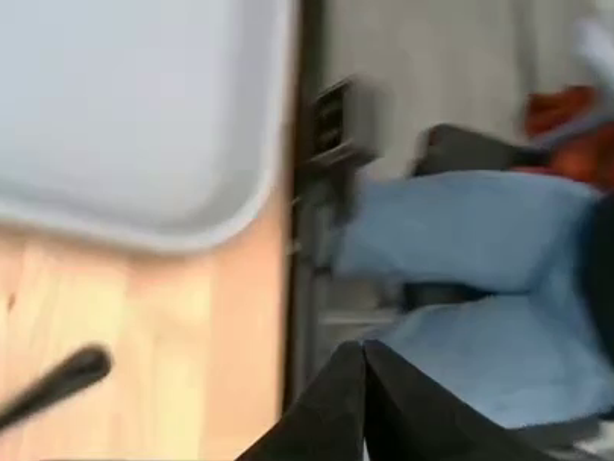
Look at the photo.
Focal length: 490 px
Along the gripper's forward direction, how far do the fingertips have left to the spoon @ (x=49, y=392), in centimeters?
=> ~8.7 centimeters
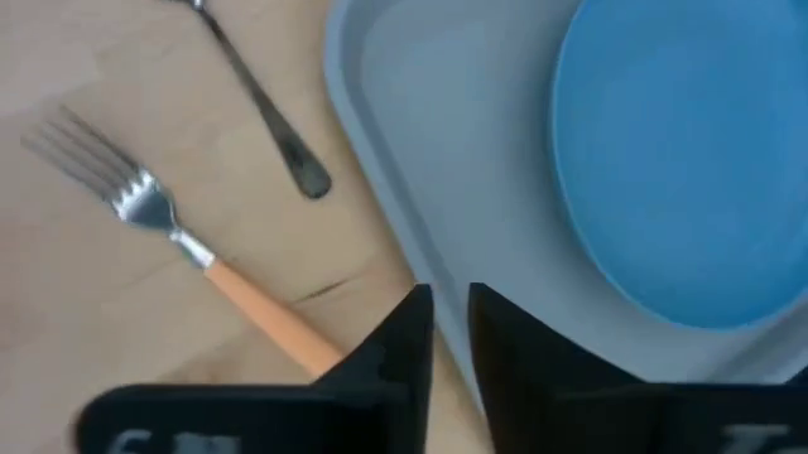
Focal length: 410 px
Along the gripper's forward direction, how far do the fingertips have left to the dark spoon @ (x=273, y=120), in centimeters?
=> ~12.3 centimeters
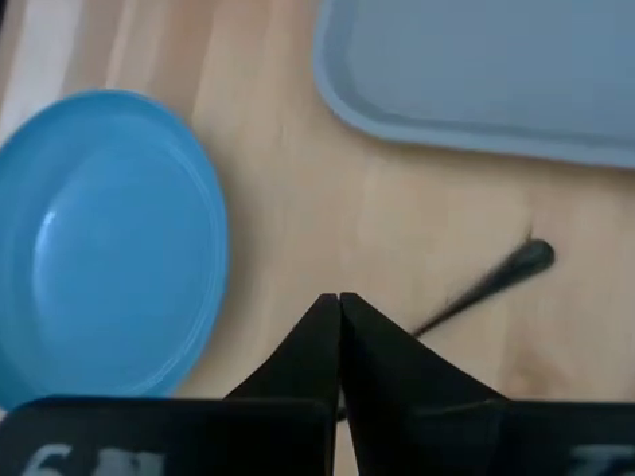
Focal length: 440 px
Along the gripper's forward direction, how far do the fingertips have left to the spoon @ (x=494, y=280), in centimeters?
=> ~12.8 centimeters
